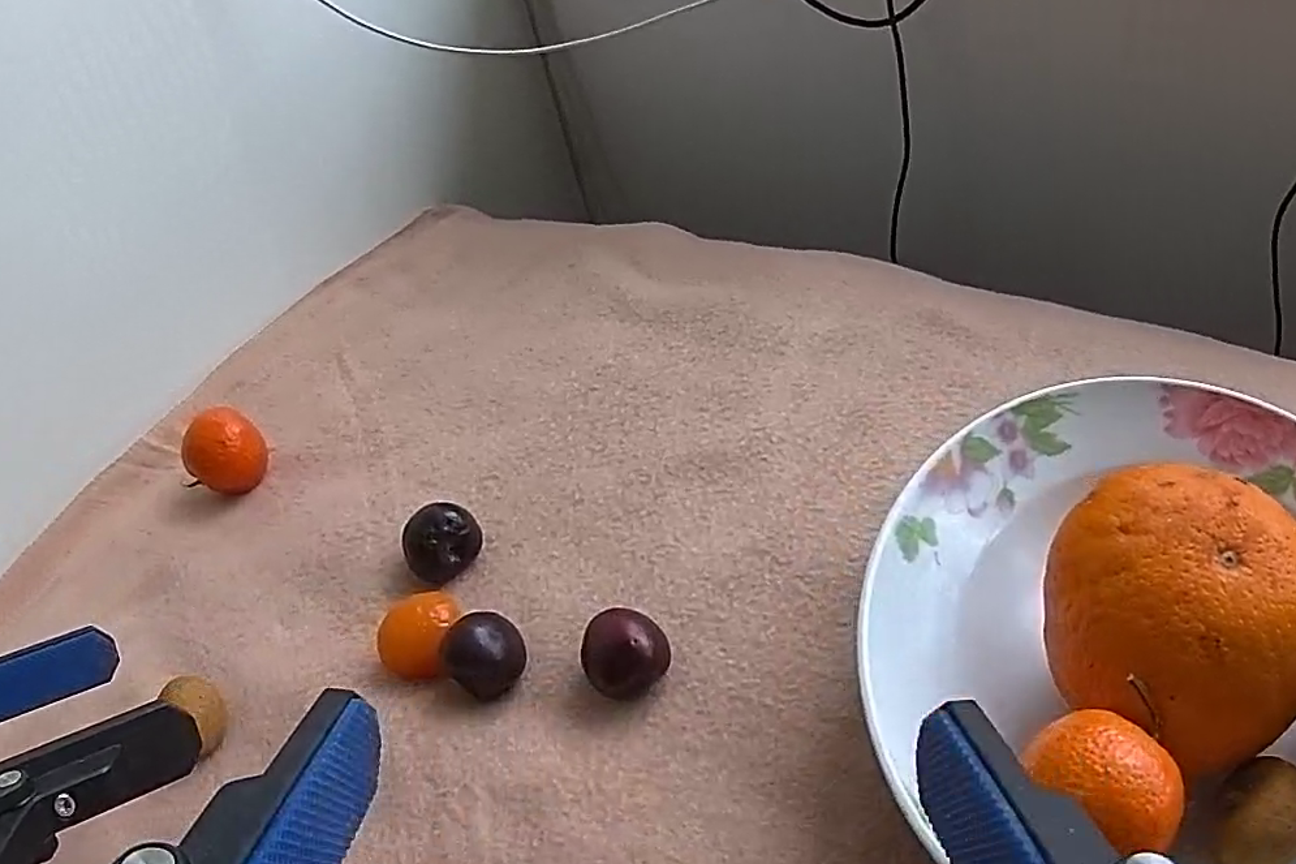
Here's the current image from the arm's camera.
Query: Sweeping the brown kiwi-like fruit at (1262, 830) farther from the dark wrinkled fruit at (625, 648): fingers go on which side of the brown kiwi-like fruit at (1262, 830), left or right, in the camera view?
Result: left
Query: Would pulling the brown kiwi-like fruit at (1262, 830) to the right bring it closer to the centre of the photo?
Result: no
